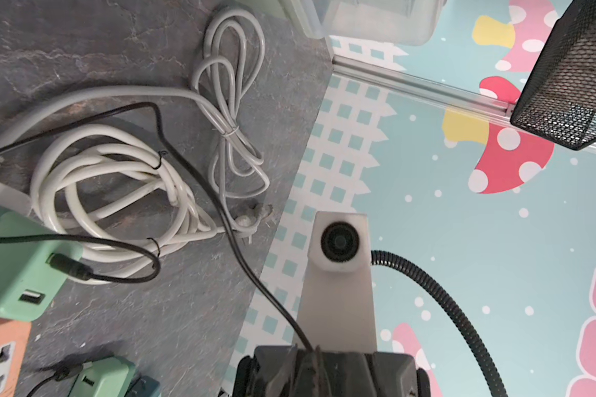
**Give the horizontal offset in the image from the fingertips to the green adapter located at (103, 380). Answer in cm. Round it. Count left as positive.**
21

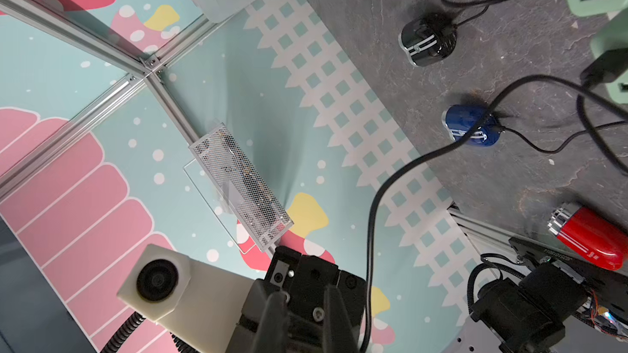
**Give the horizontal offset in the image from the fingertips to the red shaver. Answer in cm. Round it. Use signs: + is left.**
-31

